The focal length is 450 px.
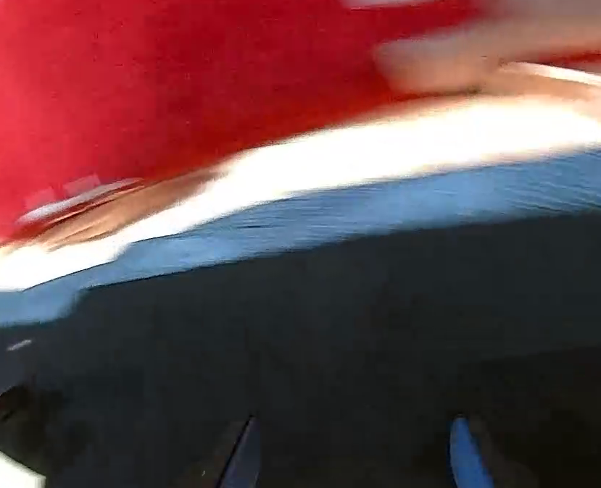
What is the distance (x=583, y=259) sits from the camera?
181mm

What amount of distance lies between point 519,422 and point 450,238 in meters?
0.098

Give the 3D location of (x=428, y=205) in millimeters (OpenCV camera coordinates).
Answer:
(68, -22, 235)

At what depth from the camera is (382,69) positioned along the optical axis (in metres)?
0.237

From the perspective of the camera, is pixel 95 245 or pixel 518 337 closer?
pixel 518 337

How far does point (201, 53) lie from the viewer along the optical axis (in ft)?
0.781

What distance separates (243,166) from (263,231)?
0.225ft

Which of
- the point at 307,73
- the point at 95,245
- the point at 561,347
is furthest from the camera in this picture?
the point at 95,245

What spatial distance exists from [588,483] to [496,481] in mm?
120

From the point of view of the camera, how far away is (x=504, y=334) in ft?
0.618

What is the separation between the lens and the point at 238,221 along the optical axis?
302 mm

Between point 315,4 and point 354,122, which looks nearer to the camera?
point 315,4

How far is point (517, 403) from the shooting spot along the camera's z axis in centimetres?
17.3

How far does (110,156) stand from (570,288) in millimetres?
321

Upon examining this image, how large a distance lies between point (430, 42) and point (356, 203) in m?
0.102

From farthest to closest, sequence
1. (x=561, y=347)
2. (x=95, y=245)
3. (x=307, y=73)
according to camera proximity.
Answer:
(x=95, y=245)
(x=307, y=73)
(x=561, y=347)

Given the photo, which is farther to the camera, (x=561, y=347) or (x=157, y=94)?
(x=157, y=94)

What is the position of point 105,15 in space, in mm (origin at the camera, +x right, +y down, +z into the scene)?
(-118, -139, 225)

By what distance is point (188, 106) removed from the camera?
274 mm

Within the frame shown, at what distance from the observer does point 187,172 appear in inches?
13.64

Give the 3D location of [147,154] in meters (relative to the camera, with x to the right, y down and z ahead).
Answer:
(-0.115, -0.069, 0.320)

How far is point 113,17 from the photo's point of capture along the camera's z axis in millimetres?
225

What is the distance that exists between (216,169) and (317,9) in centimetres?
17.1
